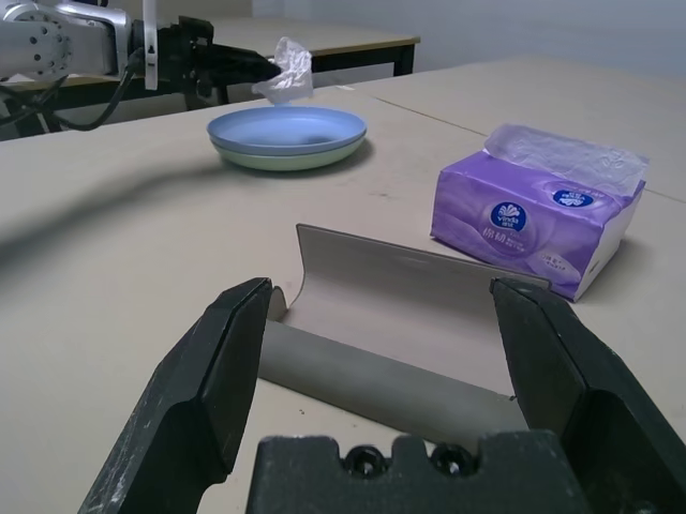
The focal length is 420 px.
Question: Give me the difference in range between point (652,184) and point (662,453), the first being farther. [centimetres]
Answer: The gap is 39.4cm.

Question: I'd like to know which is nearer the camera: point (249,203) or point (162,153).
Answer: Pretty sure it's point (249,203).

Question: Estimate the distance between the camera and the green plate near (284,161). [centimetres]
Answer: Its depth is about 44.5cm.

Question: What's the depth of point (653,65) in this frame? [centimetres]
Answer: 105.6cm or so.

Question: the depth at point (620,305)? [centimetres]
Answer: Maybe 29.0cm.

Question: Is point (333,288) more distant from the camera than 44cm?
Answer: nope

